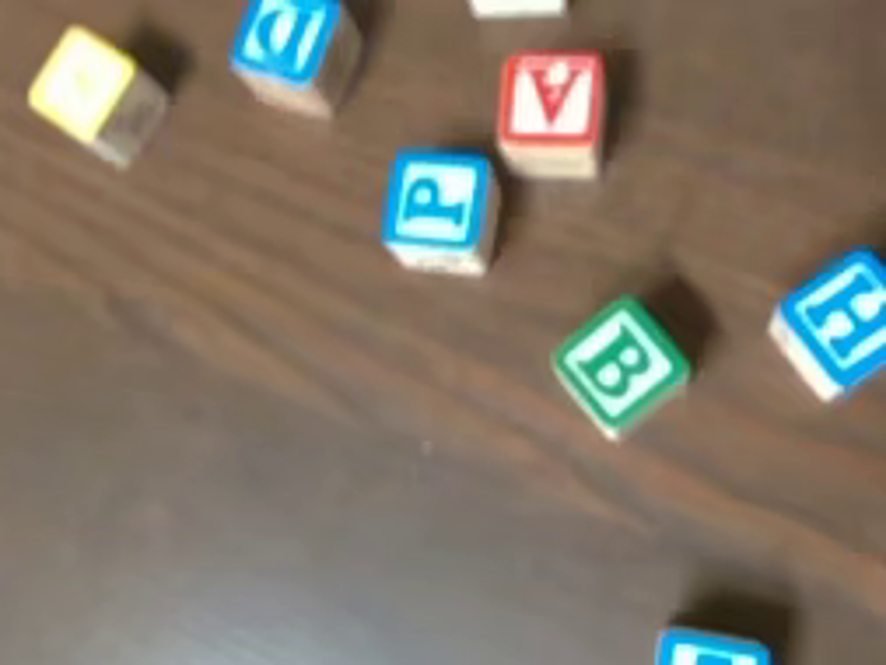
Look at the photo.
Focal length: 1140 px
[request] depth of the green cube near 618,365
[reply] About 33.3 cm
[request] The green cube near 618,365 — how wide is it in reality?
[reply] About 3.1 cm
